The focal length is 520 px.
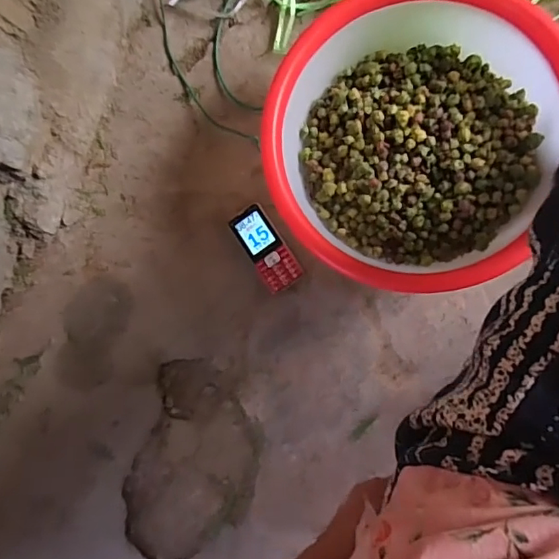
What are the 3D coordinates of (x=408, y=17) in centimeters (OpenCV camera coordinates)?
(16.7, -34.0, 67.8)

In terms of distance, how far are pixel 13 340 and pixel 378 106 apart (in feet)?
2.015

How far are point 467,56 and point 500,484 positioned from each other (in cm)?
57.0

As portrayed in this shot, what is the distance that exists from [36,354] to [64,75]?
400 millimetres

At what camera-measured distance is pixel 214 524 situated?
733 millimetres

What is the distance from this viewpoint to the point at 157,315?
75.4cm

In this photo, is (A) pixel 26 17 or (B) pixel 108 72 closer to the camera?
(A) pixel 26 17

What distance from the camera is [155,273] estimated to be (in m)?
0.759

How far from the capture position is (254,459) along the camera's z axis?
725 mm

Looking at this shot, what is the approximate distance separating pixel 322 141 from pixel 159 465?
0.506m

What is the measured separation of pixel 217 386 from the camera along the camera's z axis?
29.55 inches

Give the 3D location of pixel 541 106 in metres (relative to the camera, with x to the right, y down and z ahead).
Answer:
(0.319, -0.210, 0.636)

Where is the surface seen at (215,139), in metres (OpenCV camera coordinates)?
(-0.093, -0.204, 0.759)

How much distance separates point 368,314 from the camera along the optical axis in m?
0.707

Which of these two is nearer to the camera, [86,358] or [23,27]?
[23,27]

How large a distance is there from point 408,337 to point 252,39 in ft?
1.570

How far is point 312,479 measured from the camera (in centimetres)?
70.4

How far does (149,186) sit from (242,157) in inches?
5.60

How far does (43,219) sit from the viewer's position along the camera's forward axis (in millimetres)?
751

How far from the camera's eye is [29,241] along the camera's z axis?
0.766 metres
